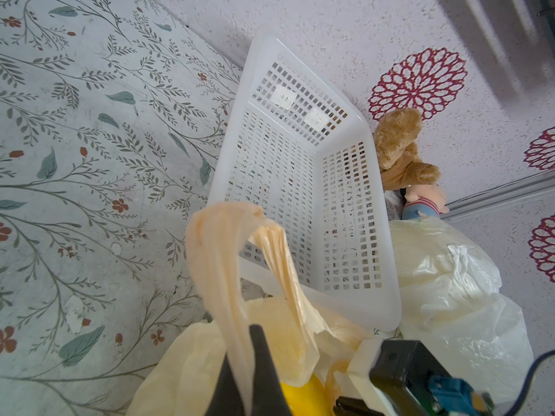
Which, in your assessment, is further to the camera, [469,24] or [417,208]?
[417,208]

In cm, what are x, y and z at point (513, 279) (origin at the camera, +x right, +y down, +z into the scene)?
(61.7, 17.7, 69.1)

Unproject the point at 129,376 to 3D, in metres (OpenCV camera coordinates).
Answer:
(-0.125, 0.133, 0.185)

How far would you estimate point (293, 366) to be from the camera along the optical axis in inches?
4.87

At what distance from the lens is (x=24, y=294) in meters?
0.16

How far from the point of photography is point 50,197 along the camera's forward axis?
18.8cm

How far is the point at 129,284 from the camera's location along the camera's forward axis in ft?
0.68

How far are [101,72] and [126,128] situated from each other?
0.08 m

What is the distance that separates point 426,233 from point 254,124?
35.4 centimetres

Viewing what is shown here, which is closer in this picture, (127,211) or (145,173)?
(127,211)

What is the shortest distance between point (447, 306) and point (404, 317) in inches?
2.40

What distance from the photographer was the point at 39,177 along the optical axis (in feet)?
0.61

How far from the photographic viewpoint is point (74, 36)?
0.820 ft

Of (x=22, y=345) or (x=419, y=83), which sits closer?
(x=22, y=345)

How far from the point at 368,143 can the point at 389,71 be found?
162 millimetres

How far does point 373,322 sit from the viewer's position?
27.9cm

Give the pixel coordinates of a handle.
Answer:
[215,259]

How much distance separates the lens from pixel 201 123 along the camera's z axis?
328mm
